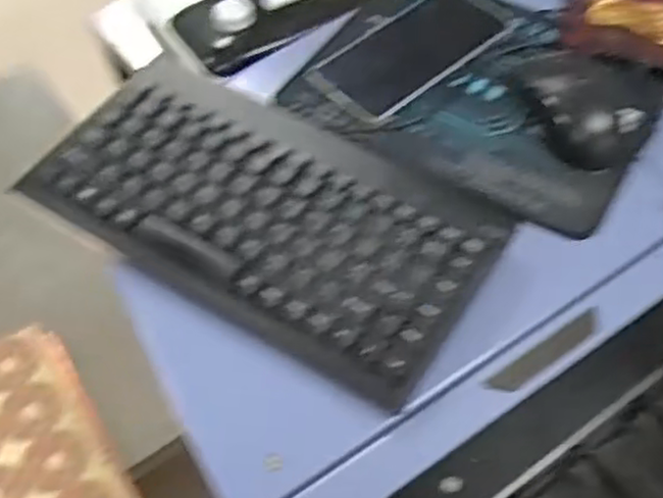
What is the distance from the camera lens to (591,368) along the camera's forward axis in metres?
0.413

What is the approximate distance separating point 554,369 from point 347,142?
212mm

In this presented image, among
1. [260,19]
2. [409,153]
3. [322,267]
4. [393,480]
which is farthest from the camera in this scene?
[260,19]

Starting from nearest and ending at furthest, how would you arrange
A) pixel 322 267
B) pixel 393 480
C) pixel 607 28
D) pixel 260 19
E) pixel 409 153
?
pixel 393 480 < pixel 322 267 < pixel 409 153 < pixel 607 28 < pixel 260 19

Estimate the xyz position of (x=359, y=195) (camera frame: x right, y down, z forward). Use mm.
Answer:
(19, -34, 469)

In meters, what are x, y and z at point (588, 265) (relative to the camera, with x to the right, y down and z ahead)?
(0.165, 0.011, 0.456)

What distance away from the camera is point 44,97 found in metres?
1.096

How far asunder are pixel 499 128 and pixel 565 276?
0.441ft

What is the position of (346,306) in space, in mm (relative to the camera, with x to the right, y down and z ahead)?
(9, 34, 426)

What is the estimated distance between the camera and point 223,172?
1.600 feet

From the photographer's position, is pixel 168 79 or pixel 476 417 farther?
pixel 168 79

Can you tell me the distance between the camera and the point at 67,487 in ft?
2.175

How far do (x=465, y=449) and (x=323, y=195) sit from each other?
0.595ft

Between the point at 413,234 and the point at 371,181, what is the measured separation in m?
0.050

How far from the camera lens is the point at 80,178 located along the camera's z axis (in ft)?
1.643

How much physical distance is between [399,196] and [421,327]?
0.094m

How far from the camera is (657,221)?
0.474 metres

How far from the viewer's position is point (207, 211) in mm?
473

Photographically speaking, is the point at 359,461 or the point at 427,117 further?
the point at 427,117

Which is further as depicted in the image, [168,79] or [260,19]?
[260,19]

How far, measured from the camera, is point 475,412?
1.317ft

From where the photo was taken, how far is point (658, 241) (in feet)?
1.529

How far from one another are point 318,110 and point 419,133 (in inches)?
3.03
